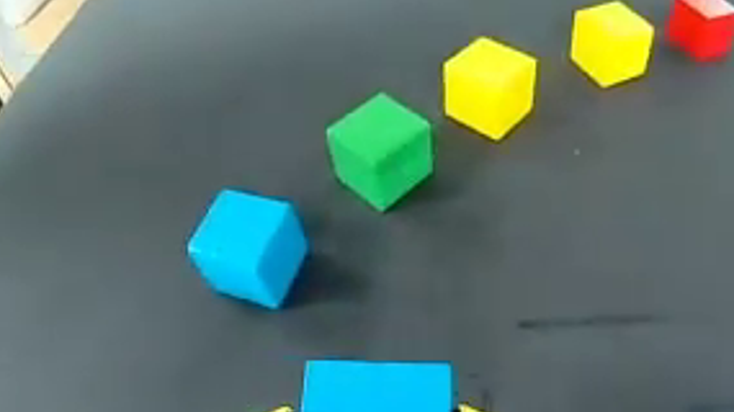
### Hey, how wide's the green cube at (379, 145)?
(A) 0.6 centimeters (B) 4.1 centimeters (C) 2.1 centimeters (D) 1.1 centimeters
B

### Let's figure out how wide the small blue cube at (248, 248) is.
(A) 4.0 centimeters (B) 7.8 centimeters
A

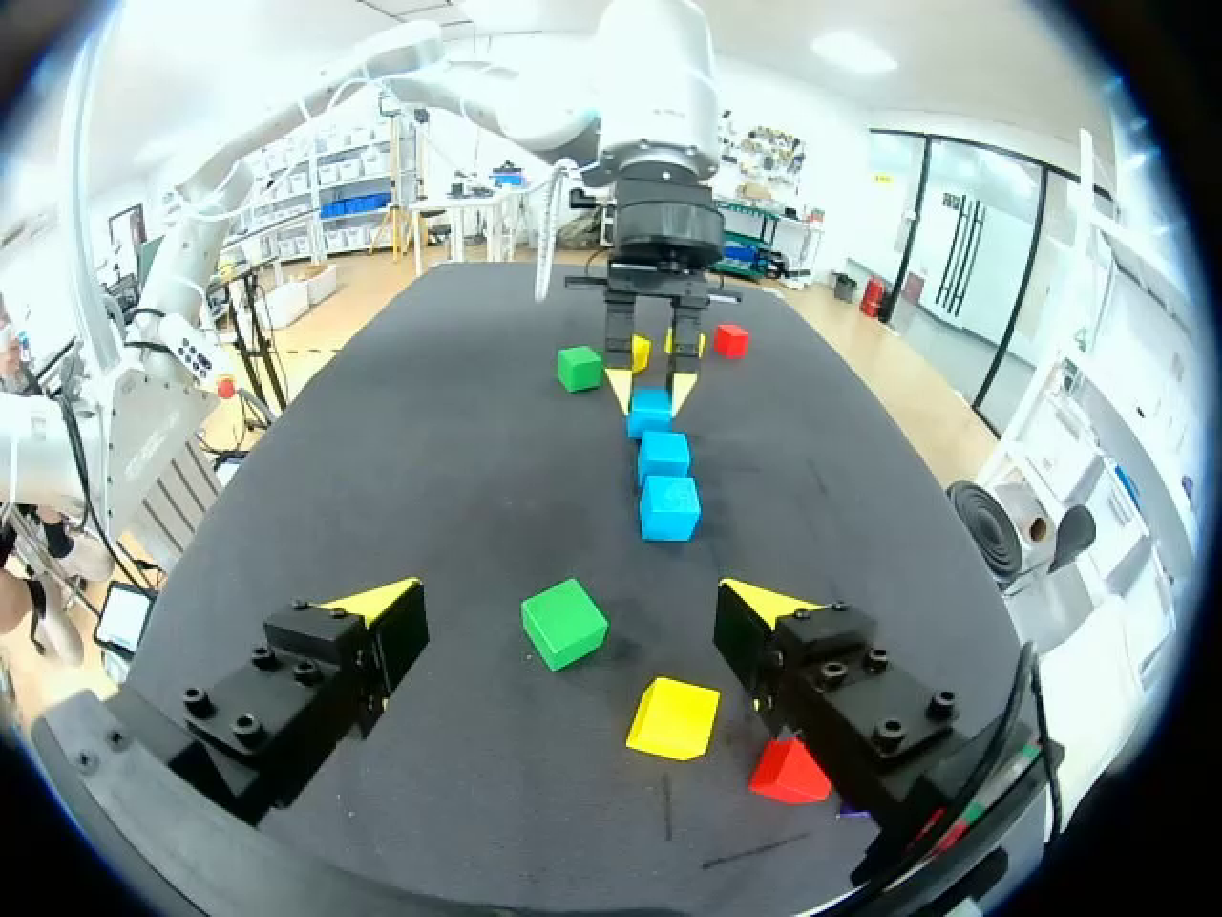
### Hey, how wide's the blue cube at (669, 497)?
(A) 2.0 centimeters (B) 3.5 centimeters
B

